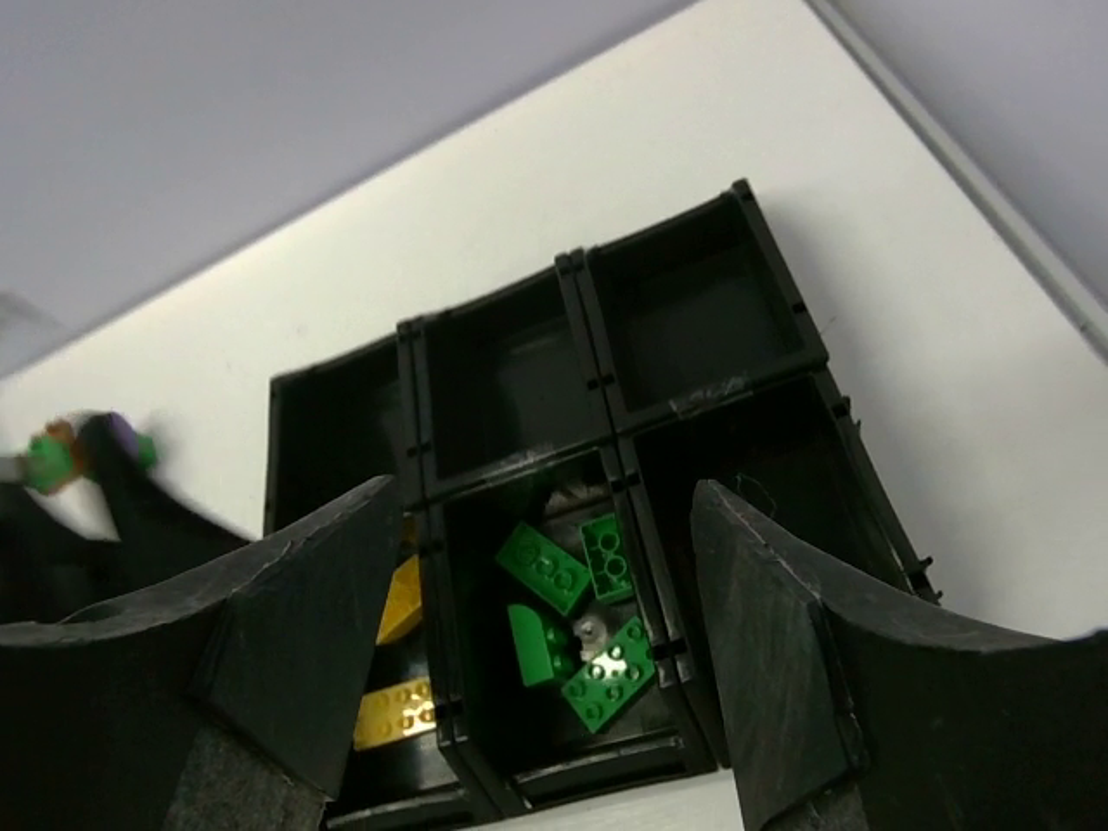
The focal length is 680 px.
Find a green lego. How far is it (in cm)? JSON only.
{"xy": [606, 684], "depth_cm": 38.7}
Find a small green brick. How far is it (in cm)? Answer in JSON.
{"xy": [601, 537], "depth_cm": 41.5}
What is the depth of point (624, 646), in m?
0.394
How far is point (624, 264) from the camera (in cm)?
48.5
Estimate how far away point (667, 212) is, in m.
0.525
